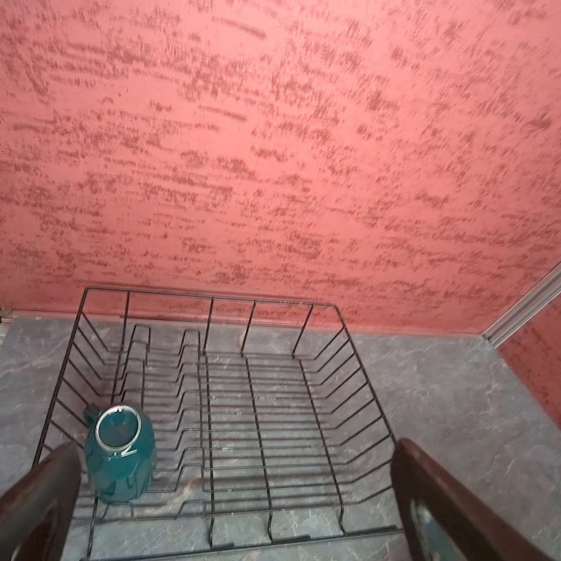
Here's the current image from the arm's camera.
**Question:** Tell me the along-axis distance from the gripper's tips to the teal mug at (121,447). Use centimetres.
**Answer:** 15.8 cm.

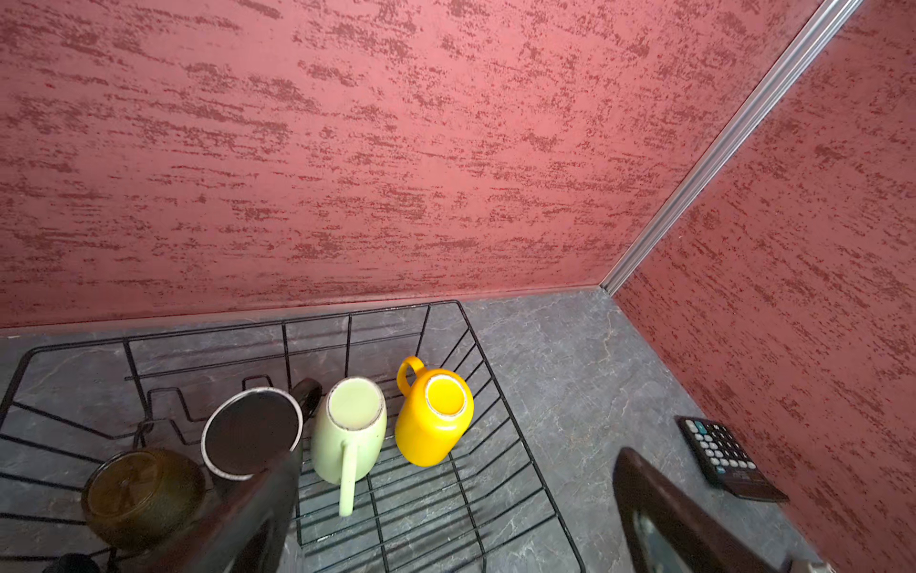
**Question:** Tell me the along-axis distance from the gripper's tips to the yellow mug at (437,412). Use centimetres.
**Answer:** 19.9 cm.

